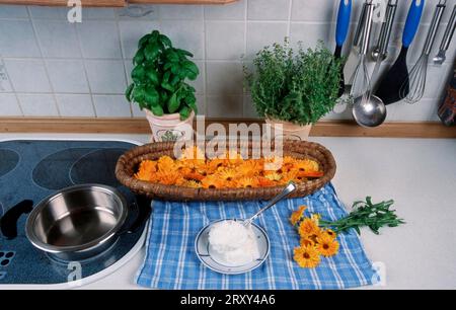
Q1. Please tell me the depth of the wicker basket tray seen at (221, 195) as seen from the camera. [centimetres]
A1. Around 108.9cm.

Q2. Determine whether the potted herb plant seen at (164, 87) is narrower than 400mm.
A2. Yes.

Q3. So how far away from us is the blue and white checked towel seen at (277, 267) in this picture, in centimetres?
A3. It's about 100.3cm away.

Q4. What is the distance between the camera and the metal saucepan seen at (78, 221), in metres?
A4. Somewhere near 1.103m.

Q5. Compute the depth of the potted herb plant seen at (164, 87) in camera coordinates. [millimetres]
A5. Approximately 1161mm.

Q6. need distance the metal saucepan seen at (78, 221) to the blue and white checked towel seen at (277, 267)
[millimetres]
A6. About 452mm apart.

